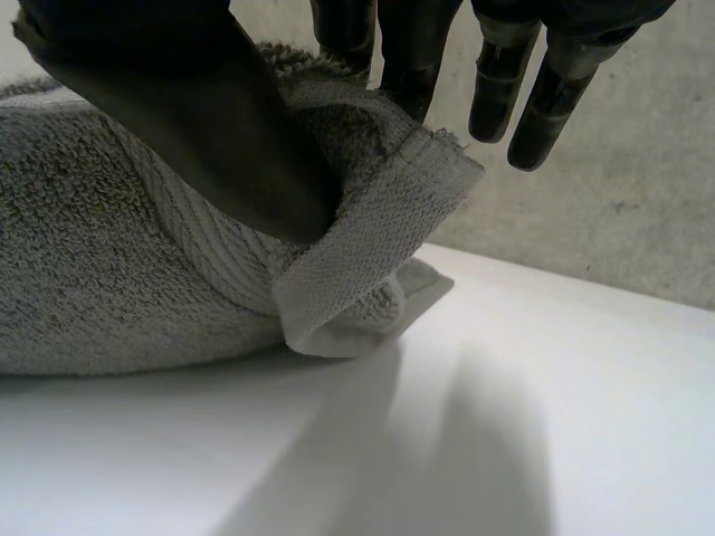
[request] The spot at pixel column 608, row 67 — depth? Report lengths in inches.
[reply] 21.6 inches
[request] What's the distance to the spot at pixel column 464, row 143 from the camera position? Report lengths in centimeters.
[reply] 62.6 centimeters
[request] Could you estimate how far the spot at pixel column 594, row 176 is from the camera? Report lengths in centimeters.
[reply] 57.8 centimeters
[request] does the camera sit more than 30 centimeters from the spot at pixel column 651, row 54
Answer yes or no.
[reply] yes
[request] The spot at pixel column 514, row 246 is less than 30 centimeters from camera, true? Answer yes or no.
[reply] no
